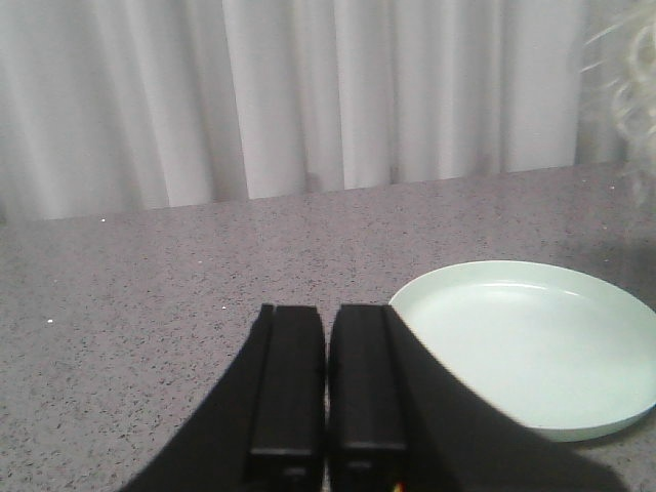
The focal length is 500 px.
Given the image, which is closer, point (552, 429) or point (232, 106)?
point (552, 429)

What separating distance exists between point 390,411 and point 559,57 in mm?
673

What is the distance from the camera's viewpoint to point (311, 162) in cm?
70.7

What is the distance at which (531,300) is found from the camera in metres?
0.402

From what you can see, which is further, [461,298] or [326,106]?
[326,106]

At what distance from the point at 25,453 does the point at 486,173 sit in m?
0.615

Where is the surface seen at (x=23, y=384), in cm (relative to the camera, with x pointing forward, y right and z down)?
(37.3, -22.5, 11.9)

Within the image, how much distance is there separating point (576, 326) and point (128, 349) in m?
0.341

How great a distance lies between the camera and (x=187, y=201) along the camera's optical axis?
0.707m

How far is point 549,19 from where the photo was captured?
0.627m

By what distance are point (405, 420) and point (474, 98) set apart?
0.651 metres

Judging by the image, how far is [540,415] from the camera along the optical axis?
29.5 centimetres

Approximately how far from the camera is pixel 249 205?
68.6cm

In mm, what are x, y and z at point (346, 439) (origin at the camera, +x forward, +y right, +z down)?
(76, 3, 32)

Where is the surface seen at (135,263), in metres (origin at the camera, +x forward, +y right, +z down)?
(0.548, -0.209, 0.044)

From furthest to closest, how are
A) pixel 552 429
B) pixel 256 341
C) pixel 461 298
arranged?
pixel 461 298, pixel 552 429, pixel 256 341

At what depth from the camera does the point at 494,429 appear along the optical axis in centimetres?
6.7

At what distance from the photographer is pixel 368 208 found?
633mm

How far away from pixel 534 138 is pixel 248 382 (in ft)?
2.240

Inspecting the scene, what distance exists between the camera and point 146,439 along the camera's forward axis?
312 mm

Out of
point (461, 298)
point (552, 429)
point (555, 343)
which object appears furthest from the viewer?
point (461, 298)

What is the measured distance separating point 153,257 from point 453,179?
40.9cm

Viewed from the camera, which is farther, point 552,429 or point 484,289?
point 484,289
